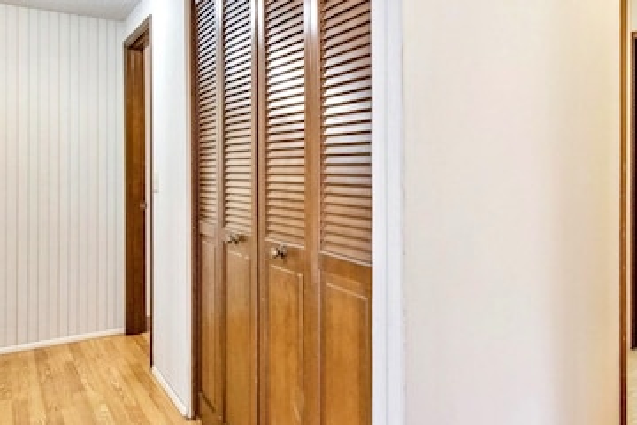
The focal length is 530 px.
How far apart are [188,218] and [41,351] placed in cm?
202

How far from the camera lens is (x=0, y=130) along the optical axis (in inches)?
155

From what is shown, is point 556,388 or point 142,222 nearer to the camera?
point 556,388

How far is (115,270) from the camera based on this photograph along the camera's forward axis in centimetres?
437

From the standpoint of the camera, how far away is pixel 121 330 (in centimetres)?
440

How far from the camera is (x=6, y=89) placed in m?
3.93

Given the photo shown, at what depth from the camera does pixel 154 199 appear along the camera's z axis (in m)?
3.40

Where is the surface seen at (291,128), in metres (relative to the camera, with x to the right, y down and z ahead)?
(-0.09, -0.29, 1.82)

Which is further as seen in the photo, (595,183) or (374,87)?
(595,183)

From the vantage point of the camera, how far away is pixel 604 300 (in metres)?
1.66

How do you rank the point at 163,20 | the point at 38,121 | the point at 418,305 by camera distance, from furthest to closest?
the point at 38,121 → the point at 163,20 → the point at 418,305

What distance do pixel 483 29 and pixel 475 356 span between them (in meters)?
0.85

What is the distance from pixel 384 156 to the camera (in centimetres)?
129

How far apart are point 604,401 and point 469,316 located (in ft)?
2.34

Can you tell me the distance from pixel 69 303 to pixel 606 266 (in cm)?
379

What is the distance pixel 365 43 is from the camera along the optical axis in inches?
54.9

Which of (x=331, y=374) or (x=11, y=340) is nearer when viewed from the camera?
(x=331, y=374)

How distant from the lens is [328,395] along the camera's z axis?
1654mm

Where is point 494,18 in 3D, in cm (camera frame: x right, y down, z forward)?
(47, -52, 133)

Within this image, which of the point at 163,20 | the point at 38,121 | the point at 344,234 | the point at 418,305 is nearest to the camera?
the point at 418,305

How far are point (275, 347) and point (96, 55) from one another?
10.3ft

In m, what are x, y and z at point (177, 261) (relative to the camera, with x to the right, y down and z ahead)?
(-0.72, 0.25, 2.98)

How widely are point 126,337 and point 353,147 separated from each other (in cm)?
341
